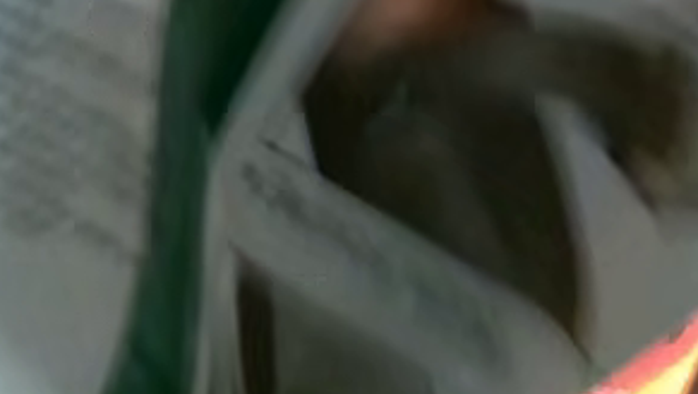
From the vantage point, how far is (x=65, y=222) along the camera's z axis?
11.4cm

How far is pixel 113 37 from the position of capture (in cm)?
11.8

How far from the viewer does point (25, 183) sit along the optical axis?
11.3 centimetres

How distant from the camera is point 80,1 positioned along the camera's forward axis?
11.7 cm

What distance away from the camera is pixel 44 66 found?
0.378 feet

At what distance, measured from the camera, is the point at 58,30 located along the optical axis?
0.12m
